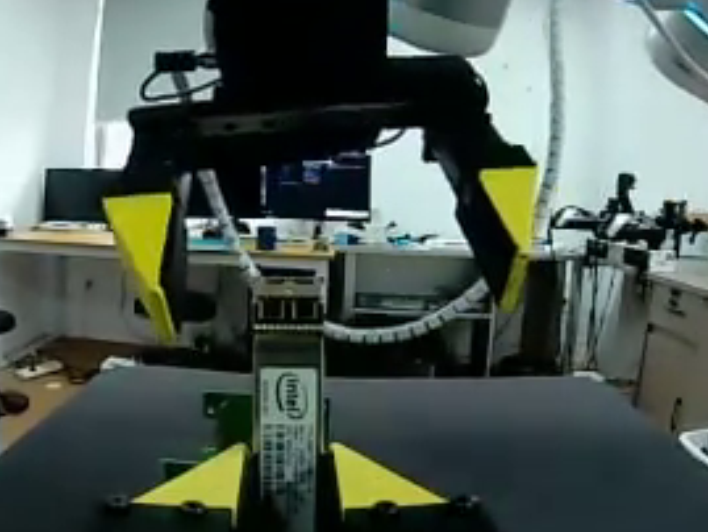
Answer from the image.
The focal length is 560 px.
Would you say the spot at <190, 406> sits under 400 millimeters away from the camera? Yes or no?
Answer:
no
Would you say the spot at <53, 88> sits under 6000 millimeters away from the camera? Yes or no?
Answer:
yes
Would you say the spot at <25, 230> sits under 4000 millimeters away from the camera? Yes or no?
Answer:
yes
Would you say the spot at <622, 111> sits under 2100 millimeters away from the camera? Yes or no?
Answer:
no
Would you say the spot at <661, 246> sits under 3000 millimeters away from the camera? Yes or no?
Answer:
yes
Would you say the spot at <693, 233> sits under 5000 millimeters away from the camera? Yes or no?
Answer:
yes
